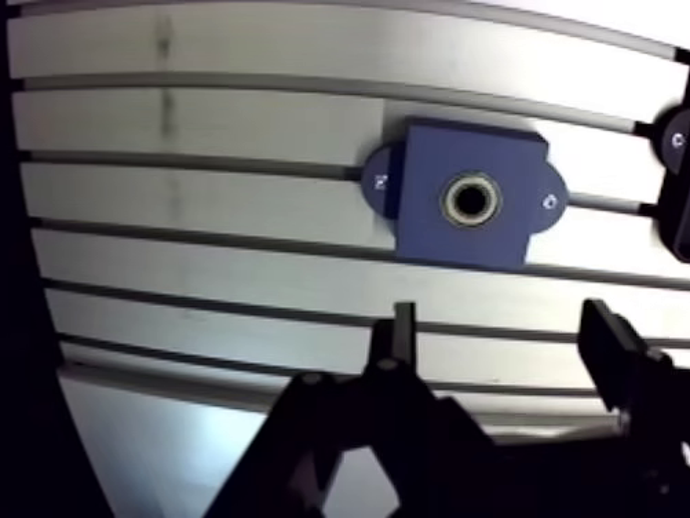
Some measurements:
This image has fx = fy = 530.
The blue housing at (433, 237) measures 3.1 in across.
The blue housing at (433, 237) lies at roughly 11.4 in from the camera.
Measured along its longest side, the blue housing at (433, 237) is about 4.7 in.
